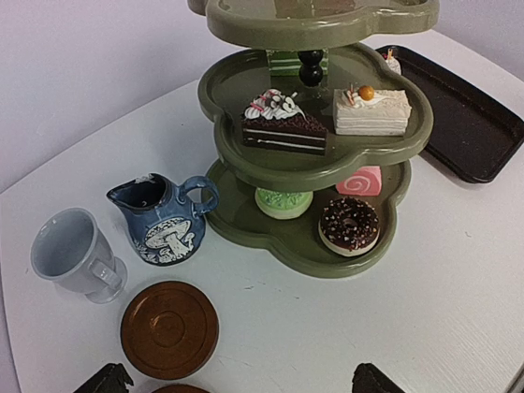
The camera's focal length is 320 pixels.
1. If a pan meant to centre the doughnut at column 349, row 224 went the wrong way, which edge of the view would the doughnut drift toward, right or left?
Right.
2. Bucketing x into two bins where bin 0 is the left half, which does the doughnut fall in, column 1 or column 0?
Column 1.
3. Would pulling the white cake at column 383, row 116 to the right bring it closer to the centre of the photo?
No.
4. Calling sorted(objects, key=lambda o: o.y) on pixel coordinates with y pointing down, which is first, the doughnut or the white cake?
The white cake.
